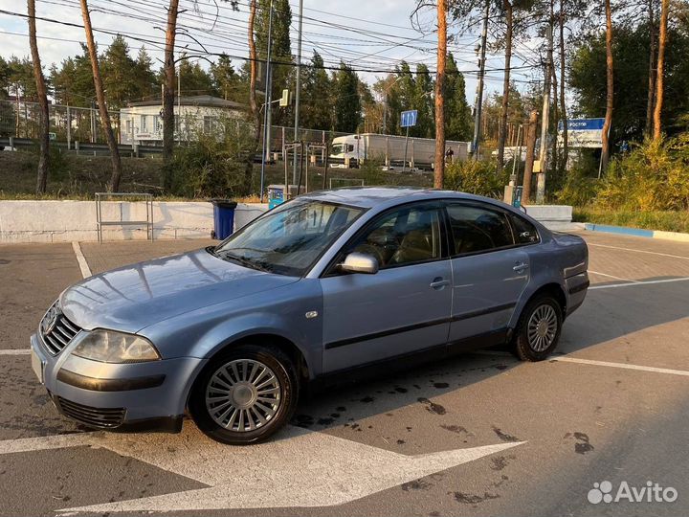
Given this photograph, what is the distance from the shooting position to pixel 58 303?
3596 millimetres

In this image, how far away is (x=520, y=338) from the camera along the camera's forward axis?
4.91 meters

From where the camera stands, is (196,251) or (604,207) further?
(604,207)

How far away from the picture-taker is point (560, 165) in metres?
29.8

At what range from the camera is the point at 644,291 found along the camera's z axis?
8508 mm

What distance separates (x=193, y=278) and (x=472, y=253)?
2.27m

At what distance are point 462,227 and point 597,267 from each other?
7.38 meters

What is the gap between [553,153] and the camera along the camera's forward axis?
28.2 metres

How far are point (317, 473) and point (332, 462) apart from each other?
0.48ft

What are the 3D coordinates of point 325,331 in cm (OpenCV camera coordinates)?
(-12, 49, 355)

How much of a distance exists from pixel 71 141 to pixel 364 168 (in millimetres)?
16133

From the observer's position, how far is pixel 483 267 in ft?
14.6

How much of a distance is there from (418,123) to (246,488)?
239ft

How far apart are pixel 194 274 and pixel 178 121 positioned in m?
22.8

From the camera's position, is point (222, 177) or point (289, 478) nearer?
point (289, 478)

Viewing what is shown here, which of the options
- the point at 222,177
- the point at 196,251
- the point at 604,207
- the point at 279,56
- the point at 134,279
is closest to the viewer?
the point at 134,279

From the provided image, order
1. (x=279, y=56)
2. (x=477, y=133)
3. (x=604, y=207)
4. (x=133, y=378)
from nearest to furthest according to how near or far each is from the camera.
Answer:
1. (x=133, y=378)
2. (x=604, y=207)
3. (x=477, y=133)
4. (x=279, y=56)

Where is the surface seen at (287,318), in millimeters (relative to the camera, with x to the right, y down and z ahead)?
(-358, 376, 3357)

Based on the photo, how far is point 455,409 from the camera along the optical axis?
158 inches

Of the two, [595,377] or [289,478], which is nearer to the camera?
[289,478]

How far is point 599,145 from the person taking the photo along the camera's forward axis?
86.5ft

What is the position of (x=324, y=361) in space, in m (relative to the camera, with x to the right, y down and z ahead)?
(-0.13, 0.69, 3.59)

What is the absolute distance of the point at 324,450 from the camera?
3.35 metres
